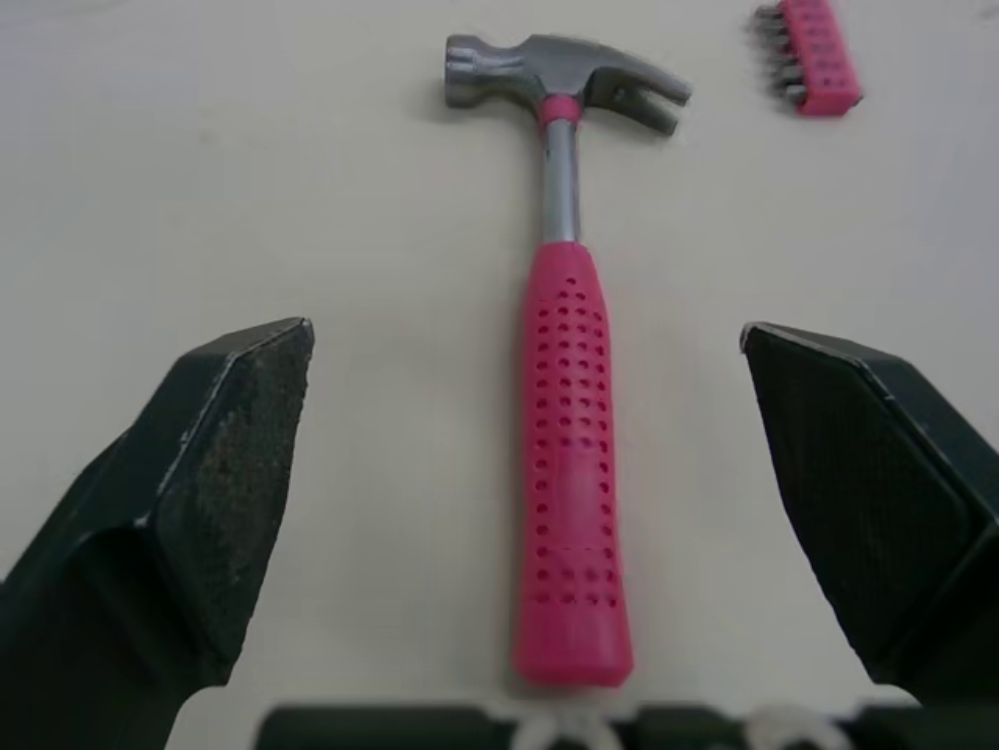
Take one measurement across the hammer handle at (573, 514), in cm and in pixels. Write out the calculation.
True span ~ 10.6 cm
Edges: (573, 242), (573, 683)
Span in the image = 683 - 242 = 441 px
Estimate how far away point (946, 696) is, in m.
0.06
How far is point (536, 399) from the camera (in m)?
0.14
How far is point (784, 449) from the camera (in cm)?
8.6
